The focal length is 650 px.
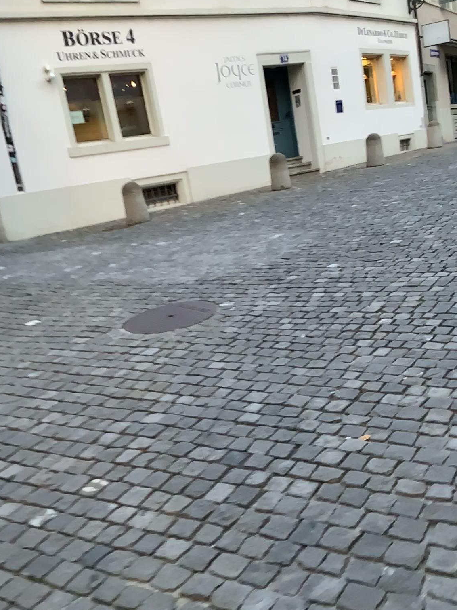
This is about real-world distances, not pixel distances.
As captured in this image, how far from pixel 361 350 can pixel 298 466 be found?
1166mm

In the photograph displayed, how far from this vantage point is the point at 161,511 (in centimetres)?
244

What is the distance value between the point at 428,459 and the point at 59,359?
282 cm

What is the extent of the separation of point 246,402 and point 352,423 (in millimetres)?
630

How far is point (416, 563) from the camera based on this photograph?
6.24ft

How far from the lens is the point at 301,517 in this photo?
224cm

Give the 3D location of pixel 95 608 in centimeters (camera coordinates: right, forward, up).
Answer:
(-41, 201, -93)

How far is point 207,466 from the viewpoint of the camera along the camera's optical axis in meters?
2.71

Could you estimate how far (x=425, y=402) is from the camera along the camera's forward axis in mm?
2856

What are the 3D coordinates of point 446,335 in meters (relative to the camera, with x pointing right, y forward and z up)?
(1.20, 3.53, -0.17)

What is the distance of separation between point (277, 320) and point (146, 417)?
1366mm

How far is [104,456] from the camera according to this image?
2.97 m

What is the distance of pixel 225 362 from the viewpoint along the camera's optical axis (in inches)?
150

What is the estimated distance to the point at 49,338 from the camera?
5.00 metres

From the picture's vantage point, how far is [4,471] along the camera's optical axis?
3.03 m

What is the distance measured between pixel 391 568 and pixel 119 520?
104 centimetres

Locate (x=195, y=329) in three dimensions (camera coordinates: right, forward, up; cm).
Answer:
(-23, 453, -17)
